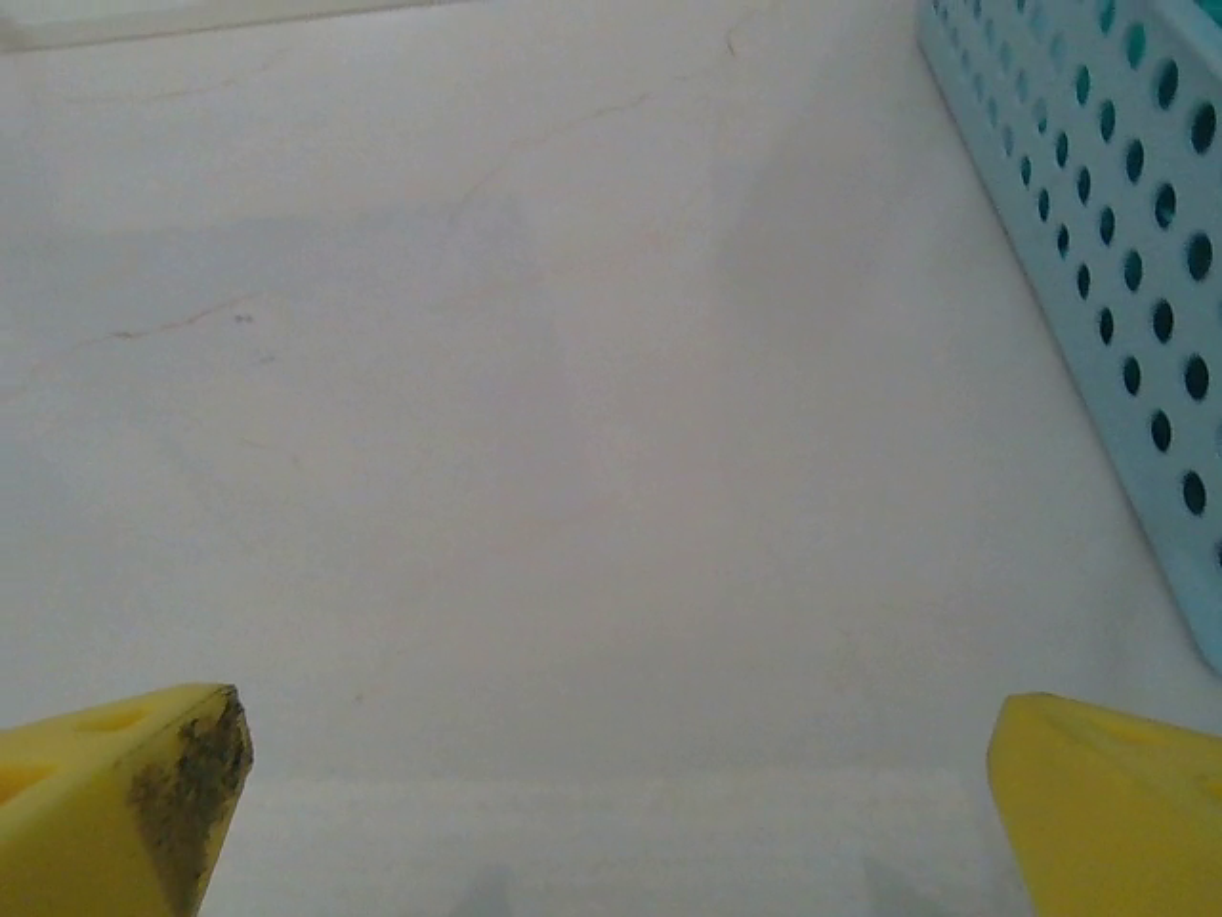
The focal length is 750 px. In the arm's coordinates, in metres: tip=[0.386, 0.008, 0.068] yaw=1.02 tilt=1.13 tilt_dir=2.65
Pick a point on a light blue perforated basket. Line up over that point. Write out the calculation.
Light blue perforated basket: pixel (1127, 251)
Going straight down, the gripper lands at: (650, 825)
Gap right in the image: about 0.103 m
Gap up in the image: about 0.095 m
Image right, in the arm's axes = (cos(yaw), sin(yaw)) = (cos(1.02), sin(1.02)) = (0.523, 0.852)
Image up, in the arm's axes = (-sin(yaw), cos(yaw)) = (-0.852, 0.523)
Move = gap right * image right + gap up * image up = 0.103 * (0.523, 0.852) + 0.095 * (-0.852, 0.523) = (-0.027, 0.137) m
Target = tip + move = (0.386, 0.008) + (-0.027, 0.137) = (0.359, 0.145) m
Distance to move = sqrt((-0.027)^2 + 0.137^2) = 0.140 m
Lined up already (within 0.02 m)? 0.140 >= 0.02, so no
